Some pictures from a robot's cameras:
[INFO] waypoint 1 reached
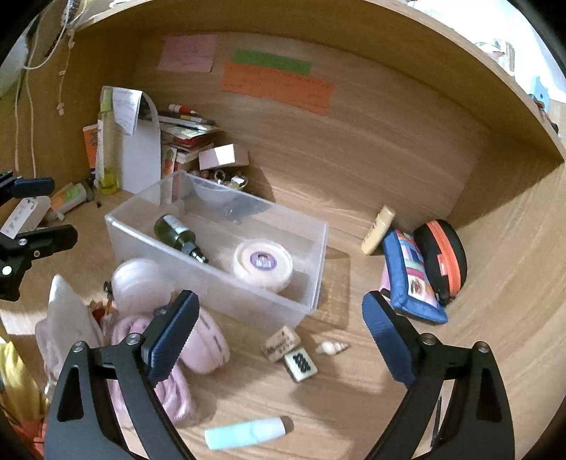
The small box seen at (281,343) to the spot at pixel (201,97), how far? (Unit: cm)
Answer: 43.8
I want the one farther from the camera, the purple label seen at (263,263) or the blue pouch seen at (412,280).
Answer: blue pouch
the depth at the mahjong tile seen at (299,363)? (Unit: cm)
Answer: 19.1
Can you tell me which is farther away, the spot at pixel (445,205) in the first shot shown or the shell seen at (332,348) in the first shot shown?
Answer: spot at pixel (445,205) in the first shot shown
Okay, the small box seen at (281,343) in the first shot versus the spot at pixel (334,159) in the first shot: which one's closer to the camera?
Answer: small box seen at (281,343) in the first shot
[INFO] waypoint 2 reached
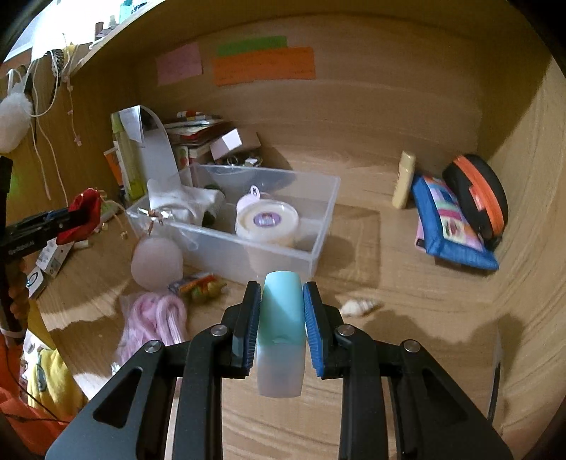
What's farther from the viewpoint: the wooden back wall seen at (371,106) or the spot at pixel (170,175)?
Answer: spot at pixel (170,175)
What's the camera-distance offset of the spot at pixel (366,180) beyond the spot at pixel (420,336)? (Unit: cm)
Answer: 21.2
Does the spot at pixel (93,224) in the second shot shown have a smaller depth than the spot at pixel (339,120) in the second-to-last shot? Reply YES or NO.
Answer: YES
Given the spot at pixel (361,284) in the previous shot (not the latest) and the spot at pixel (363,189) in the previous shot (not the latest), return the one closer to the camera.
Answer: spot at pixel (361,284) in the previous shot (not the latest)
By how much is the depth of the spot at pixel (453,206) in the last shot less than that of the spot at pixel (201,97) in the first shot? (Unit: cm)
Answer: 12.1
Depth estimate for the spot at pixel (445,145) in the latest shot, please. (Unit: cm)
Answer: 27.5
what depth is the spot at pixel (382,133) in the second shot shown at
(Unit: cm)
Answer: 31.6
